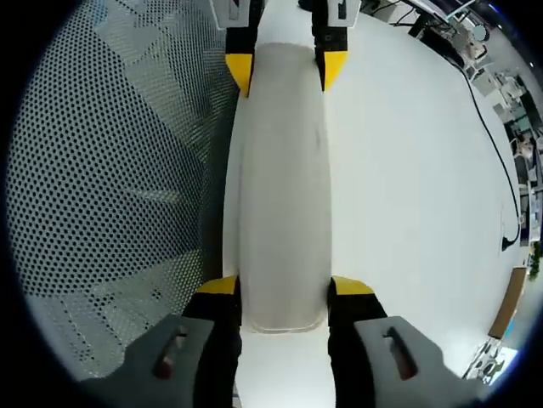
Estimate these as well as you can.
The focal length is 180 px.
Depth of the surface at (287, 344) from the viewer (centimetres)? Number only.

11.8

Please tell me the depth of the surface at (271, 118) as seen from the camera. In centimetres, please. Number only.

10.8

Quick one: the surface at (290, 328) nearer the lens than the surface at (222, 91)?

yes

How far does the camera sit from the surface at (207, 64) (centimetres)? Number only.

12.3

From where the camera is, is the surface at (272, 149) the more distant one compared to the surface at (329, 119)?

no

